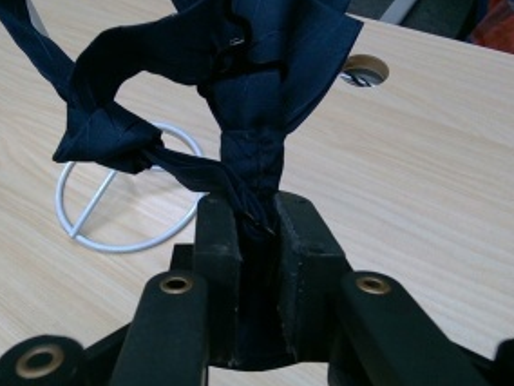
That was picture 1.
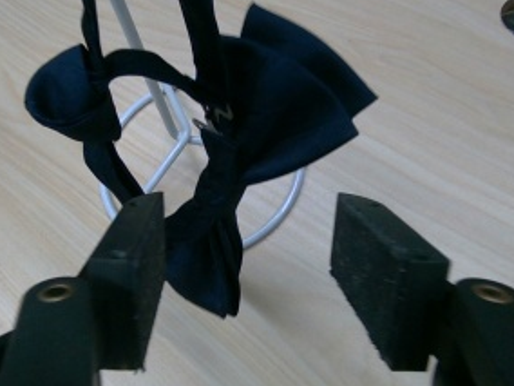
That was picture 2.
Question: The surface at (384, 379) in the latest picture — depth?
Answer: 19.8 centimeters

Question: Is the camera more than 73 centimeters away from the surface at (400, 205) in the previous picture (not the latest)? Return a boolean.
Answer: false

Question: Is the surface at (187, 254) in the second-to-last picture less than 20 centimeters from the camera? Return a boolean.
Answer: true

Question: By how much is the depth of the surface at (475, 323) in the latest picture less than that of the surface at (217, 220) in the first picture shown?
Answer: 2.4 centimeters

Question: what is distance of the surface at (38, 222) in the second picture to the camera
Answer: 24.6 centimeters

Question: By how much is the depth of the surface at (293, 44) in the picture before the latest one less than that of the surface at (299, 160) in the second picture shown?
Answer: 3.8 centimeters

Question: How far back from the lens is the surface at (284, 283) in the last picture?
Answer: 22.0 centimeters

